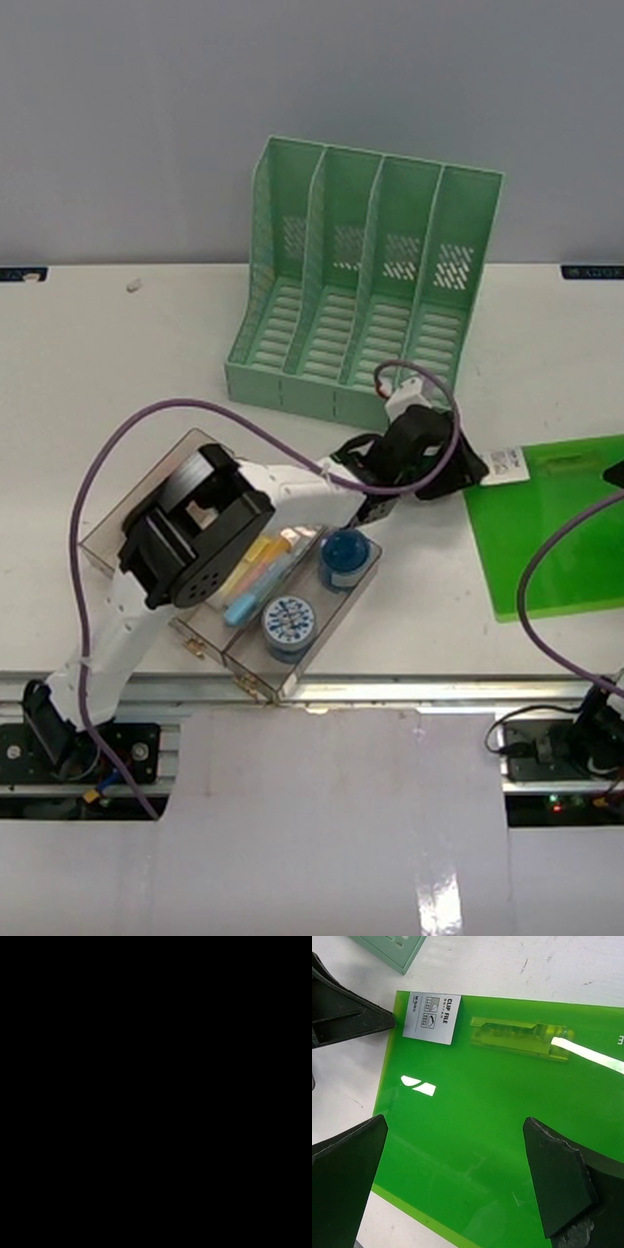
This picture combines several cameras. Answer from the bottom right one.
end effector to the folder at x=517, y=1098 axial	0.068 m
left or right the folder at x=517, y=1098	right
